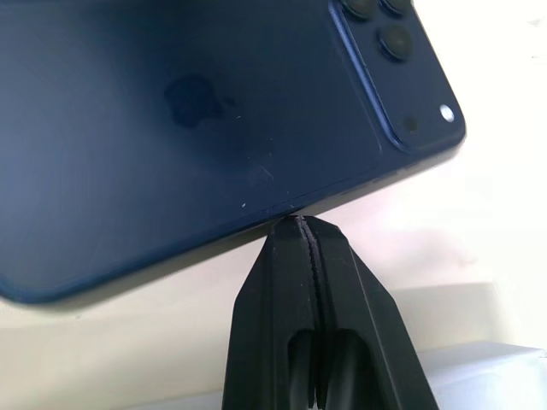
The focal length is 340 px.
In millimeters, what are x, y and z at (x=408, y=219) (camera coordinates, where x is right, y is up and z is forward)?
(53, -5, 128)

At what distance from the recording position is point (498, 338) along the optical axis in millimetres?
129

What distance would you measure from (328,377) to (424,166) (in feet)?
0.333

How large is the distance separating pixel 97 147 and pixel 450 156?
133mm

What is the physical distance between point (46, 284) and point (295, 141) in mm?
69

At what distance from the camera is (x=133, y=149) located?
0.263ft

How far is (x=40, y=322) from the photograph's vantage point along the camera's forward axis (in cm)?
7.9

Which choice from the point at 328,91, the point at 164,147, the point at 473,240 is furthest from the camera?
the point at 473,240

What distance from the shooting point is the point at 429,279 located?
4.93 inches

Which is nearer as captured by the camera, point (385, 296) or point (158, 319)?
point (385, 296)

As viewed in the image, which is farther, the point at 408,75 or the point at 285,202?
the point at 408,75

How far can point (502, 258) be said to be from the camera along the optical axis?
0.465 ft

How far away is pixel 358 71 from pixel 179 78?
0.059 meters

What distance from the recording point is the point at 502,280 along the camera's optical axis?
0.454 feet

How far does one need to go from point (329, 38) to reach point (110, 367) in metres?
0.116

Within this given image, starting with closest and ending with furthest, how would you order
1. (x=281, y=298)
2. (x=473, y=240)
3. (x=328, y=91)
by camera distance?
(x=281, y=298) < (x=328, y=91) < (x=473, y=240)

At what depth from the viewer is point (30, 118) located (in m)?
0.075

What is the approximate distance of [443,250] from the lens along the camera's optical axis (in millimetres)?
131

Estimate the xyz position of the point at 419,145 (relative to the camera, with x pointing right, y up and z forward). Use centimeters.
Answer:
(5.1, 2.0, 11.5)

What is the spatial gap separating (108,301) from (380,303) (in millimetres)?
65

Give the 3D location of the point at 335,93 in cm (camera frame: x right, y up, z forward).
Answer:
(2.1, 3.5, 10.6)

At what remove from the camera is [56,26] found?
0.080 metres

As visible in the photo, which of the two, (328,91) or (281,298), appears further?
(328,91)
